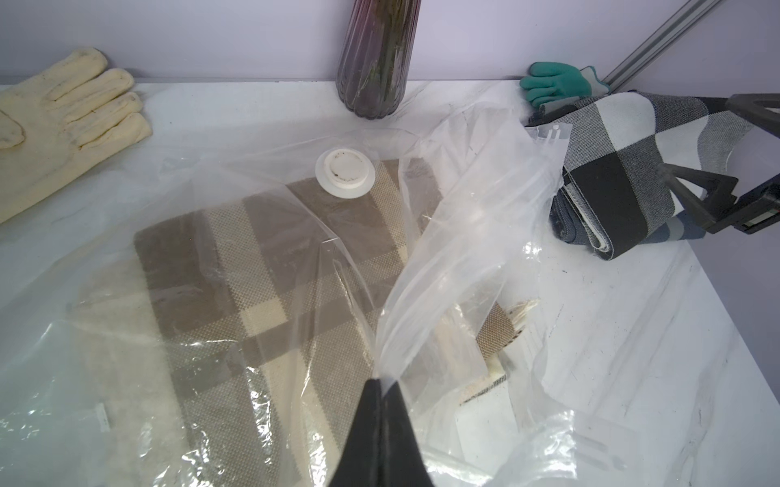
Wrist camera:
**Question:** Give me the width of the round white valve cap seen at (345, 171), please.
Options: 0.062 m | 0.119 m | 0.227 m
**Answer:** 0.062 m

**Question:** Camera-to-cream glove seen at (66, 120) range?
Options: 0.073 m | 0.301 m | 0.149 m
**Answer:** 0.301 m

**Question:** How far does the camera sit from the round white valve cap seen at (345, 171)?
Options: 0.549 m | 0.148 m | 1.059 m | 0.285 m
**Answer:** 0.285 m

